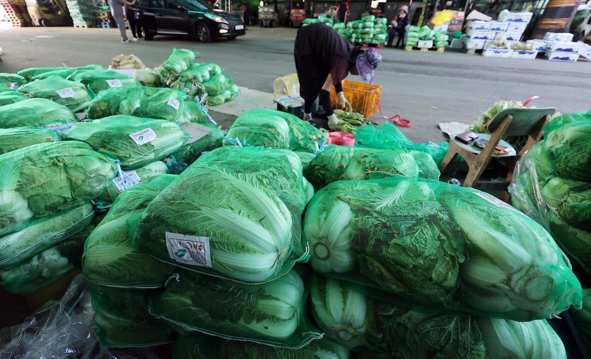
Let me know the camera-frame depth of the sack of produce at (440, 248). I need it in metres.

0.762 m

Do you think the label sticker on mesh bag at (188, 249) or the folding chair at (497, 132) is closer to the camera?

the label sticker on mesh bag

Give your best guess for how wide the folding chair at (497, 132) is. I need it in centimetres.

39.9 cm

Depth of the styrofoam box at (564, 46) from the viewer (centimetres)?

493.5 cm

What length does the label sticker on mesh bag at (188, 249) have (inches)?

4.7 in

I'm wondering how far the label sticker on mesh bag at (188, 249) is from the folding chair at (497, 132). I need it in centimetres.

150.5 cm

